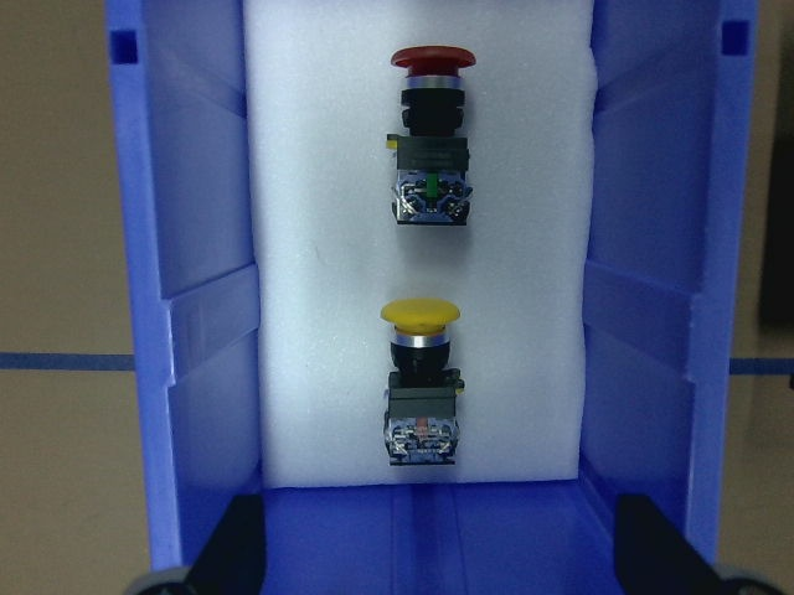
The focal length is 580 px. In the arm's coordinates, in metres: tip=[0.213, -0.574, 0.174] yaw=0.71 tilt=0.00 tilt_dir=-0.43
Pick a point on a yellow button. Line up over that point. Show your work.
Yellow button: pixel (417, 315)
Going straight down, the gripper lands at: (426, 385)
Offset right in the picture ~ -0.003 m
Offset up in the picture ~ 0.034 m
Picture right, in the arm's axes = (cos(yaw), sin(yaw)) = (cos(0.71), sin(0.71)) = (0.758, 0.652)
Picture up, in the arm's axes = (-sin(yaw), cos(yaw)) = (-0.652, 0.758)
Move = offset right * picture right + offset up * picture up = -0.003 * (0.758, 0.652) + 0.034 * (-0.652, 0.758) = (-0.024, 0.024) m
New position = tip + move = (0.213, -0.574) + (-0.024, 0.024) = (0.189, -0.550) m
Distance to move = sqrt((-0.024)**2 + 0.024**2) = 0.034 m
Lined up to begin with (within 0.02 m)? 0.034 >= 0.02, so no
